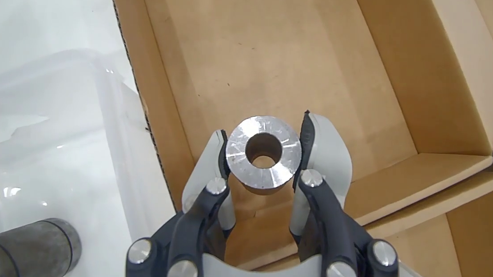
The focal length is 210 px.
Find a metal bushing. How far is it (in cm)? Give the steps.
Pixel: (262, 129)
Opposite edges: (238, 125), (289, 179)
Size in the image = √((289 − 238)² + (179 − 125)²) = 74 px
Real size ≈ 3.8 cm
Depth = focal length × real size / size in the image = 210 × 3.8 / 74 = 10.8 cm
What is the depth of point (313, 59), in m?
0.201
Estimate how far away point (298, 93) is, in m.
0.197
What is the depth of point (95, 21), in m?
0.195
